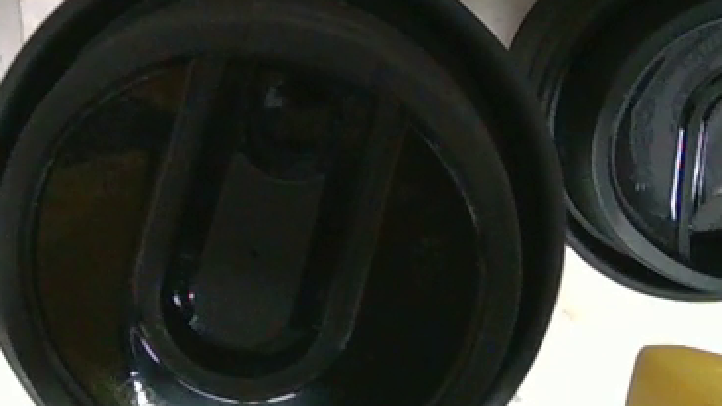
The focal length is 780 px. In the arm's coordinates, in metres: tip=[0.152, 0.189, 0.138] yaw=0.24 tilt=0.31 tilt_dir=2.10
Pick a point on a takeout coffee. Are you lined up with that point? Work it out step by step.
Takeout coffee: pixel (263, 223)
Going straight down, the gripper lands at: (294, 340)
Error right in the image: about -0.004 m
Error up in the image: about 0.016 m
Image right, in the arm's axes = (cos(yaw), sin(yaw)) = (cos(0.24), sin(0.24)) = (0.971, 0.238)
Image up, in the arm's axes = (-sin(yaw), cos(yaw)) = (-0.238, 0.971)
Move = error right * image right + error up * image up = -0.004 * (0.971, 0.238) + 0.016 * (-0.238, 0.971) = (-0.008, 0.015) m
Goal = tip + move = (0.152, 0.189) + (-0.008, 0.015) = (0.144, 0.204) m
Distance to move = sqrt((-0.008)^2 + 0.015^2) = 0.017 m
Lined up (within 0.02 m)? 0.017 < 0.02, so yes
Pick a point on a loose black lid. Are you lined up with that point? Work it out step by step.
Loose black lid: pixel (717, 121)
Going straight down, the gripper lands at: (294, 340)
Error right in the image: about 0.088 m
Error up in the image: about 0.016 m
Image right, in the arm's axes = (cos(yaw), sin(yaw)) = (cos(0.24), sin(0.24)) = (0.971, 0.238)
Image up, in the arm's axes = (-sin(yaw), cos(yaw)) = (-0.238, 0.971)
Move = error right * image right + error up * image up = 0.088 * (0.971, 0.238) + 0.016 * (-0.238, 0.971) = (0.082, 0.036) m
Goal = tip + move = (0.152, 0.189) + (0.082, 0.036) = (0.234, 0.225) m
Distance to move = sqrt(0.082^2 + 0.036^2) = 0.090 m
Lined up (within 0.02 m)? 0.090 >= 0.02, so no
